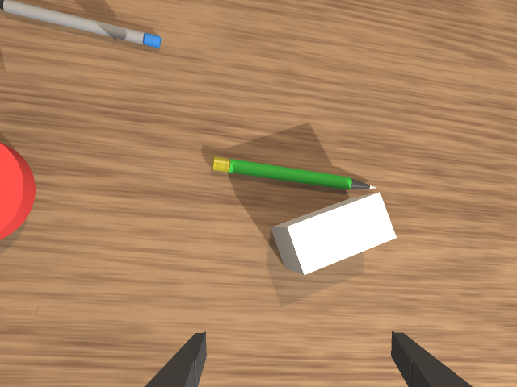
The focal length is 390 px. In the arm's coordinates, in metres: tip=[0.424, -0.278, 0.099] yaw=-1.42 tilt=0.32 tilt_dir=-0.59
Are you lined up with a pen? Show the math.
Pen: at (286, 174)
Where the gripper would land: (246, 292)
Gap right in the image ~ 0.028 m
Gap up in the image ~ 0.084 m
Image right, in the arm's axes = (cos(yaw), sin(yaw)) = (cos(-1.42), sin(-1.42)) = (0.150, -0.989)
Image up, in the arm's axes = (-sin(yaw), cos(yaw)) = (0.989, 0.150)
Move = gap right * image right + gap up * image up = 0.028 * (0.150, -0.989) + 0.084 * (0.989, 0.150) = (0.087, -0.015) m
Goal = tip + move = (0.424, -0.278) + (0.087, -0.015) = (0.511, -0.293) m
Length of the move = sqrt(0.087**2 + (-0.015)**2) = 0.088 m
Lined up (within 0.02 m)? 0.088 >= 0.02, so no
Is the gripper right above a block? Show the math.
Block: at (333, 233)
Where the gripper would land: (246, 292)
Gap right in the image ~ 0.048 m
Gap up in the image ~ 0.041 m
Image right, in the arm's axes = (cos(yaw), sin(yaw)) = (cos(-1.42), sin(-1.42)) = (0.150, -0.989)
Image up, in the arm's axes = (-sin(yaw), cos(yaw)) = (0.989, 0.150)
Move = gap right * image right + gap up * image up = 0.048 * (0.150, -0.989) + 0.041 * (0.989, 0.150) = (0.048, -0.041) m
Goal = tip + move = (0.424, -0.278) + (0.048, -0.041) = (0.472, -0.319) m
Length of the move = sqrt(0.048**2 + (-0.041)**2) = 0.063 m
Lined up (within 0.02 m)? 0.063 >= 0.02, so no
